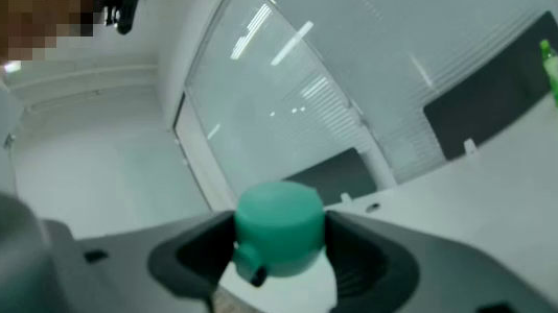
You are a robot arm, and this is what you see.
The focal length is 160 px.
1. How long is the lid, measured along its longest visible side? In centimetres, please.
5.7 cm.
2. In this picture, how far from the camera is the lid? In centimetres, please.
10.0 cm.
